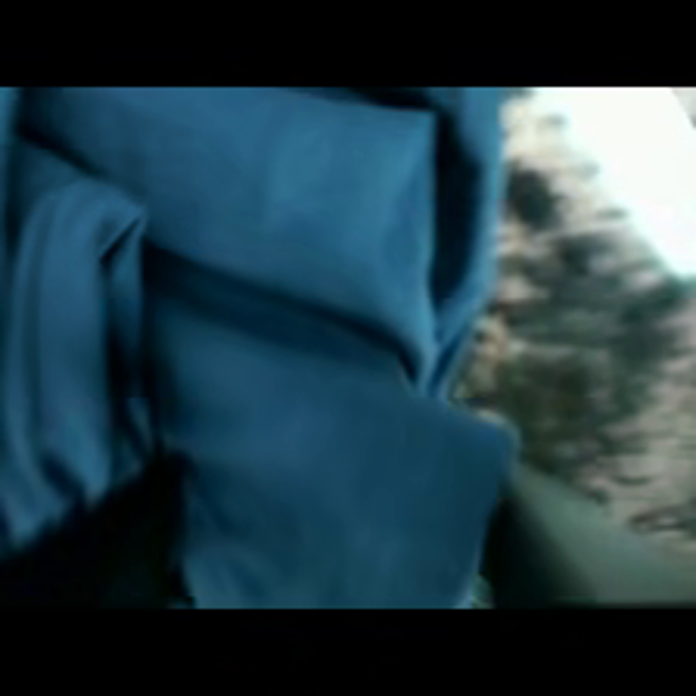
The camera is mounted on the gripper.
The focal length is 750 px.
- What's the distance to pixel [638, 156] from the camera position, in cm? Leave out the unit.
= 21.6
